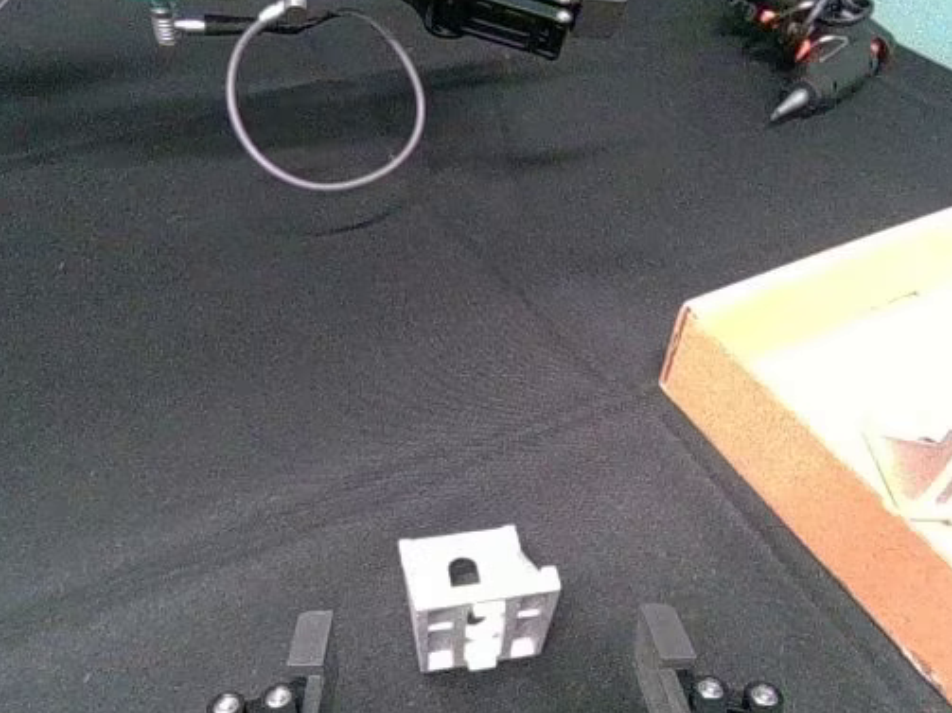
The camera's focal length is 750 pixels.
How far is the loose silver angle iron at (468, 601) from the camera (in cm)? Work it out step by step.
True size ≈ 3.5 cm
Endpoints: (410, 609), (560, 589)
Size in the image = √((560 − 410)² + (609 − 589)²) = 151 px
Distance from the camera = focal length × true size / size in the image = 750 × 3.5 / 151 = 17.4 cm
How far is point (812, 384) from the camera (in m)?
0.274
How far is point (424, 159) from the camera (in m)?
0.375
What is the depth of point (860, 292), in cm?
28.7
